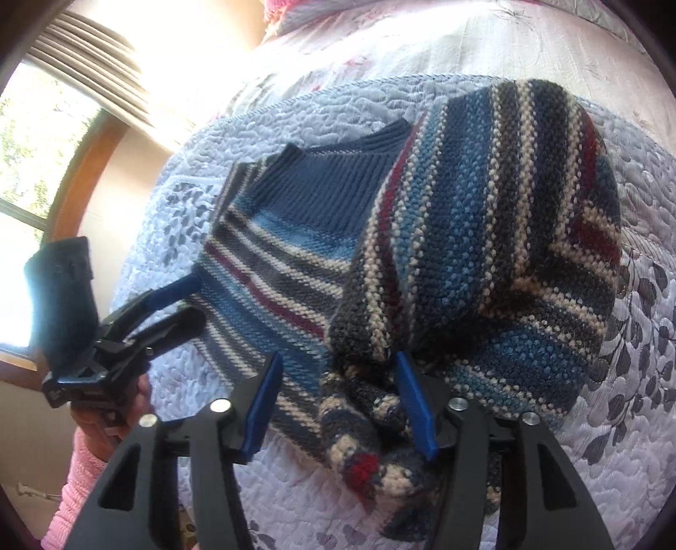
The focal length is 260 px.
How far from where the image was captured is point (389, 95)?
243 millimetres

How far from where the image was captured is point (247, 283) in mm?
248

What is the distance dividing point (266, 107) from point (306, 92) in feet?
0.329

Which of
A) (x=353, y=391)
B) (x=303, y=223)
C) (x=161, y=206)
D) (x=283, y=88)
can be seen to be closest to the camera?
(x=353, y=391)

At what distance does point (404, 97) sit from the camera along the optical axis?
23.2cm

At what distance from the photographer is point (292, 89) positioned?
34.8cm

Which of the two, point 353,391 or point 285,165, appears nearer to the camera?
point 353,391

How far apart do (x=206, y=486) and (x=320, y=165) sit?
10.94 inches

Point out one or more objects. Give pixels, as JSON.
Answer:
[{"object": "sleeve cuff", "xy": [372, 423]}]

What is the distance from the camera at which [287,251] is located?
0.748 feet

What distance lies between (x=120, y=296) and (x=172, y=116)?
3.052 ft

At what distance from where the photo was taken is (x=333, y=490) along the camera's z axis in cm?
16.3

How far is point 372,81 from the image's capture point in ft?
0.848

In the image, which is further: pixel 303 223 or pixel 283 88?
pixel 283 88

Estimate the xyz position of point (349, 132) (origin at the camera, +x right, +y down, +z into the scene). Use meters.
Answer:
(0.013, -0.183, 0.265)

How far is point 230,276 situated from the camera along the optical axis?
26.8cm

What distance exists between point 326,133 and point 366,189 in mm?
135

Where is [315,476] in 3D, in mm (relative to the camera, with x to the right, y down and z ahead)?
(-20, 158, 174)
